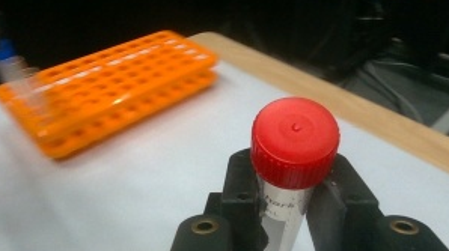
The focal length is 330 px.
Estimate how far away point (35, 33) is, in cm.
81.5
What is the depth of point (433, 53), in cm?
151.8
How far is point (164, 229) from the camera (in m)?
0.293
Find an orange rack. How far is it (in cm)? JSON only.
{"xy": [103, 90], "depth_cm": 37.0}
